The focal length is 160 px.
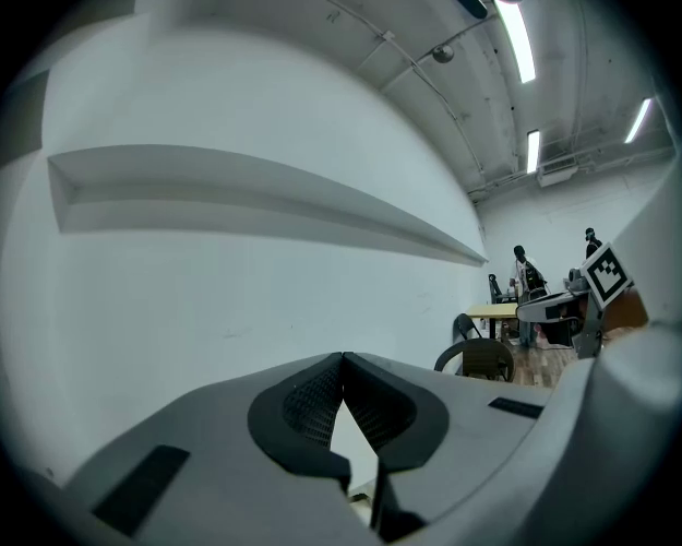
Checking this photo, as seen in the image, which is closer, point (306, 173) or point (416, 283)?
point (306, 173)

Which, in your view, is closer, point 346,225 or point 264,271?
point 264,271

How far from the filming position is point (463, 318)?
1.267m

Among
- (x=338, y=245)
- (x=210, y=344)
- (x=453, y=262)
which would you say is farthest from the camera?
(x=453, y=262)

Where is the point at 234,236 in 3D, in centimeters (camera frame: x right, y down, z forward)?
(-26.6, -9.2, 36.5)

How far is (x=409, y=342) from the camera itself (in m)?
0.808

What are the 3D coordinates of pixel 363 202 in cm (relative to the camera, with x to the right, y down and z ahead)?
(7.6, -23.4, 51.9)

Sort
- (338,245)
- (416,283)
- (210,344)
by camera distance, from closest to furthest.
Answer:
(210,344)
(338,245)
(416,283)

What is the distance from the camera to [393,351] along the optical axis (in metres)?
0.721

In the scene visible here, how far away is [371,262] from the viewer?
685 mm

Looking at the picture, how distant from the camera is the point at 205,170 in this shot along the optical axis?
0.249 m

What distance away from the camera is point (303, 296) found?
480mm

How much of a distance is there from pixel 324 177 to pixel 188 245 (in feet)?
1.175

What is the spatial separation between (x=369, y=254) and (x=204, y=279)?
0.573 metres

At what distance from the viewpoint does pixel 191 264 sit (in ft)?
0.976

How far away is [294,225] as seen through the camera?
476 mm

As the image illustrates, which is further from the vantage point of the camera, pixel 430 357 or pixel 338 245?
pixel 430 357

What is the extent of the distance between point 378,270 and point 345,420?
56.9 cm

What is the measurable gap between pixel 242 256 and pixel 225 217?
10.7cm

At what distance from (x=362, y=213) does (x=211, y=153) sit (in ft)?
1.652

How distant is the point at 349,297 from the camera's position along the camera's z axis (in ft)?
1.947

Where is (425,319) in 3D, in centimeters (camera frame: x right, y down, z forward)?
(51.6, 28.5, 93.1)

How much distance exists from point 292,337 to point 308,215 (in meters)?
0.378
